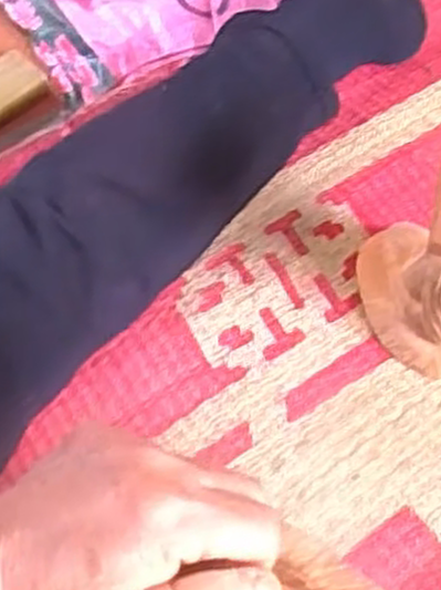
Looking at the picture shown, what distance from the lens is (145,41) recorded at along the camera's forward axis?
663 mm

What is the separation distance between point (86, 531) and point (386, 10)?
0.48 meters

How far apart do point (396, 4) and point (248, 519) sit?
45.6 cm

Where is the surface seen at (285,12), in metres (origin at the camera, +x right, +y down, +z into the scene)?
(0.046, -0.200, 0.614)

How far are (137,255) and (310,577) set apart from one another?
0.20m

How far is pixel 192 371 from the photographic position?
1.825ft

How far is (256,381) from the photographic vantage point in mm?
556

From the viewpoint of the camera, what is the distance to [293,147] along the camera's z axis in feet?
2.02

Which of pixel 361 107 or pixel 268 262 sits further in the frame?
pixel 361 107

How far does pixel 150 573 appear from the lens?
30.3 centimetres

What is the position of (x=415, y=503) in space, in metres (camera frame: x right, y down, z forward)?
(0.114, 0.120, 0.527)

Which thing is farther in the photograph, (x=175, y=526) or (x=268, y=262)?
(x=268, y=262)

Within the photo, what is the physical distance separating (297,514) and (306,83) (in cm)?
28.3

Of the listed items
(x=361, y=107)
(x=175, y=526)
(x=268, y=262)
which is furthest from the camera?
(x=361, y=107)

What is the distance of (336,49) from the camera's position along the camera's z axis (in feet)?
2.09

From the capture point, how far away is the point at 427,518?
52.4 centimetres

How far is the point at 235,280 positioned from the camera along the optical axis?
57.9 centimetres

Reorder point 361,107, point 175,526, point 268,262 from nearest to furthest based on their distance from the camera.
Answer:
point 175,526 < point 268,262 < point 361,107

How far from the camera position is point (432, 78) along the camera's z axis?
664mm

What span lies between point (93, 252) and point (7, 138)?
0.593ft

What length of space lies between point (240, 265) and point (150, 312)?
2.64 inches

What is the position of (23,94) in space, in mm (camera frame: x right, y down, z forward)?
(-142, -145, 631)
